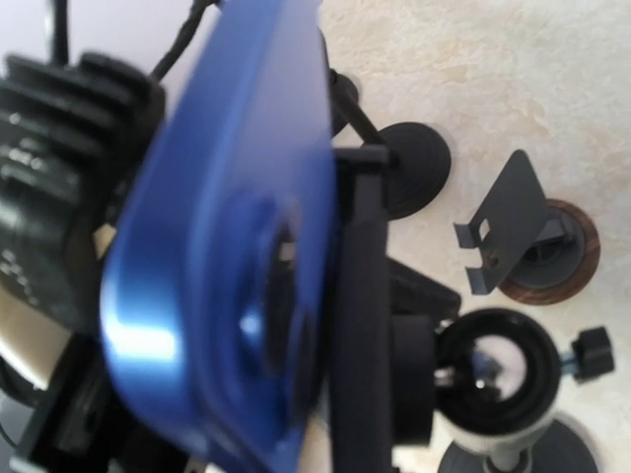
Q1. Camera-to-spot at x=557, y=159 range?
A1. ~41.7 centimeters

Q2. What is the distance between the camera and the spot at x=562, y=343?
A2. ~34.7 centimeters

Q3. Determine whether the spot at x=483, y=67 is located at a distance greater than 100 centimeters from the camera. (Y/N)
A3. N

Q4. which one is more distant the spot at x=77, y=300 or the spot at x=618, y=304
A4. The spot at x=618, y=304

